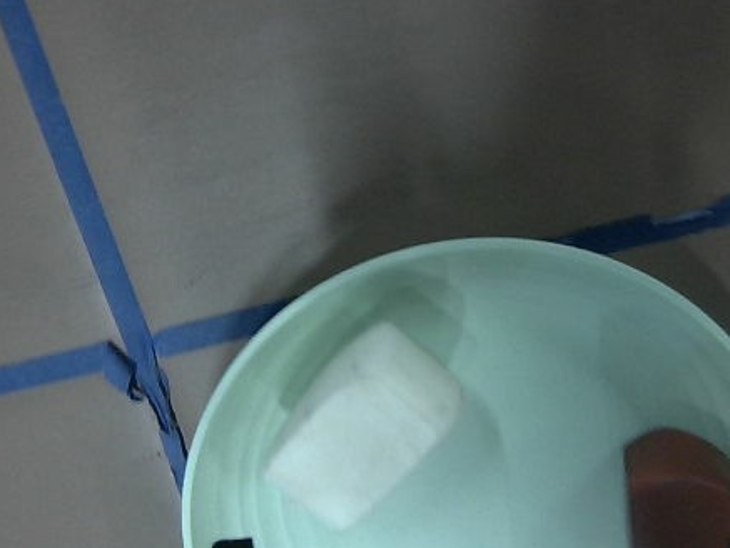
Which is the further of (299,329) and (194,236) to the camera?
(194,236)

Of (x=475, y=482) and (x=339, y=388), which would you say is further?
(x=475, y=482)

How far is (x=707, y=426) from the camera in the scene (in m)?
0.247

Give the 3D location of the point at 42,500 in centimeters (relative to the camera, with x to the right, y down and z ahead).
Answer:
(-11.5, 8.1, 28.8)

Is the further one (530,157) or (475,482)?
(475,482)

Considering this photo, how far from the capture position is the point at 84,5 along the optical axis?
0.241 meters

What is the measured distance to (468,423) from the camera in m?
0.262

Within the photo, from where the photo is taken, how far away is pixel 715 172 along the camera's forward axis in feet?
0.779

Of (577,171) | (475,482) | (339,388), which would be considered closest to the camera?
(339,388)

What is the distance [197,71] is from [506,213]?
10.6 cm

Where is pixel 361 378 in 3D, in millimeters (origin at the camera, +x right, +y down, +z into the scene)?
(-1, 30, 220)

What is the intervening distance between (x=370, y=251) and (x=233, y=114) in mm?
60

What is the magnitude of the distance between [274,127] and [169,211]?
0.044 metres

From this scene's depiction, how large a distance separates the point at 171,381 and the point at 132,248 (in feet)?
0.157

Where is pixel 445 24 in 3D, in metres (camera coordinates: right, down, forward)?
(0.024, -0.075, 0.233)

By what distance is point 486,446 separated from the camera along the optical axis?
0.865 feet

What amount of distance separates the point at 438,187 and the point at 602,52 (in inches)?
2.54

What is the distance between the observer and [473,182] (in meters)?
0.245

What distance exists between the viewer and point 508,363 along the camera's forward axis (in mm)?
254

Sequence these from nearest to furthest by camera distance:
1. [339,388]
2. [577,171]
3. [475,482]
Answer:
1. [339,388]
2. [577,171]
3. [475,482]

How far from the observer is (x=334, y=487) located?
226 mm

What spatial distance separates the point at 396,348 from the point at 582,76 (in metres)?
0.101

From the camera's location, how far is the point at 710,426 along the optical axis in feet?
0.810
